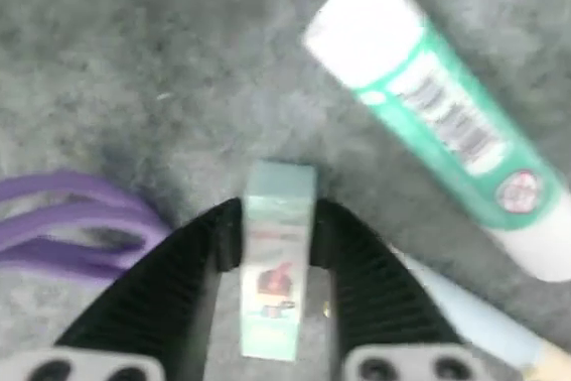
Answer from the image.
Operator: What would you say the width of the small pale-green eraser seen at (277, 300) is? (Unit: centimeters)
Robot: Probably around 1.8 centimetres.
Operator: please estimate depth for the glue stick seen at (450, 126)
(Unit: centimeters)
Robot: I'd estimate 11.0 centimetres.
